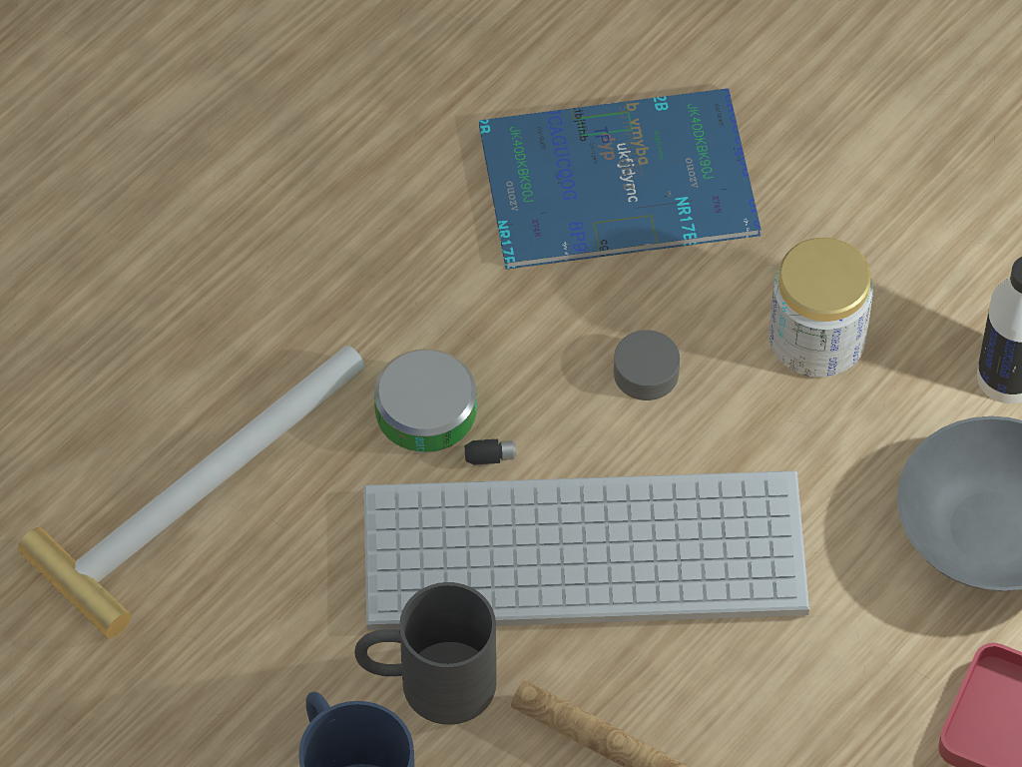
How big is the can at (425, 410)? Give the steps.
Real size ≈ 8.8 cm
Edges: (425, 349), (425, 451)
Size in pixels = 451 - 349 = 102 px
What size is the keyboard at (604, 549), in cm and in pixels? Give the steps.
Real size ≈ 35.7 cm
Edges: (365, 557), (803, 543)
Size in pixels = √((803 - 365)² + (557 - 543)²) = 438 px
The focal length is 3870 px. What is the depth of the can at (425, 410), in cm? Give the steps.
Depth = focal length · real size / size in pixels = 3870 · 8.8 / 102 = 333.9 cm
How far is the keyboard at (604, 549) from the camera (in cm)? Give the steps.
Depth = focal length · real size / size in pixels = 3870 · 35.7 / 438 = 315.4 cm
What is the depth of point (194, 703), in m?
3.10
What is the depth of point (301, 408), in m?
3.22
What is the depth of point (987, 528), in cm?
318.0
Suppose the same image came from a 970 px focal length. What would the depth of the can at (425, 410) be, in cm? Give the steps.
Depth = focal length · real size / size in pixels = 970 · 8.8 / 102 = 83.7 cm
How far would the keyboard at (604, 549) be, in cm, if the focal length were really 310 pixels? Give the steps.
Depth = focal length · real size / size in pixels = 310 · 35.7 / 438 = 25.3 cm
